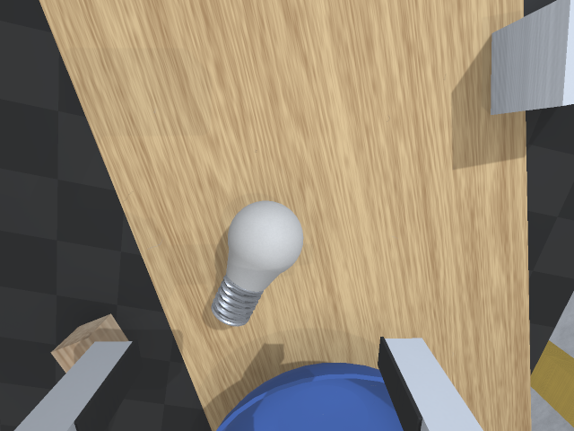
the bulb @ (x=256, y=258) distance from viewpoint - 14.4 cm
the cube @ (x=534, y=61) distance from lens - 13.8 cm
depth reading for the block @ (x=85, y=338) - 17.3 cm
